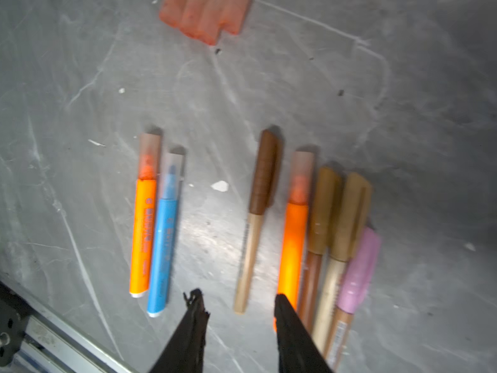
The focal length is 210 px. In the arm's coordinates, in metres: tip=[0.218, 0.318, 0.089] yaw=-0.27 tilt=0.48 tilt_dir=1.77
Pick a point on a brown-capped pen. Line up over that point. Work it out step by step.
Brown-capped pen: pixel (256, 213)
Spot straight below the gripper: (256, 251)
Error right in the image: about 0.000 m
Error up in the image: about 0.028 m
Image right, in the arm's axes = (cos(yaw), sin(yaw)) = (cos(-0.27), sin(-0.27)) = (0.964, -0.267)
Image up, in the arm's axes = (-sin(yaw), cos(yaw)) = (0.267, 0.964)
Move = error right * image right + error up * image up = 0.000 * (0.964, -0.267) + 0.028 * (0.267, 0.964) = (0.007, 0.027) m
New position = tip + move = (0.218, 0.318) + (0.007, 0.027) = (0.225, 0.345) m
Distance to move = sqrt(0.007^2 + 0.027^2) = 0.028 m
Lined up before moving (within 0.02 m)? 0.028 >= 0.02, so no
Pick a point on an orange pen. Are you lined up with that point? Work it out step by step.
Orange pen: pixel (143, 237)
Spot straight below the gripper: (256, 251)
Error right in the image: about -0.096 m
Error up in the image: about 0.005 m
Image right, in the arm's axes = (cos(yaw), sin(yaw)) = (cos(-0.27), sin(-0.27)) = (0.964, -0.267)
Image up, in the arm's axes = (-sin(yaw), cos(yaw)) = (0.267, 0.964)
Move = error right * image right + error up * image up = -0.096 * (0.964, -0.267) + 0.005 * (0.267, 0.964) = (-0.091, 0.030) m
New position = tip + move = (0.218, 0.318) + (-0.091, 0.030) = (0.127, 0.348) m
Distance to move = sqrt((-0.091)^2 + 0.030^2) = 0.096 m
Lined up (within 0.02 m)? 0.096 >= 0.02, so no
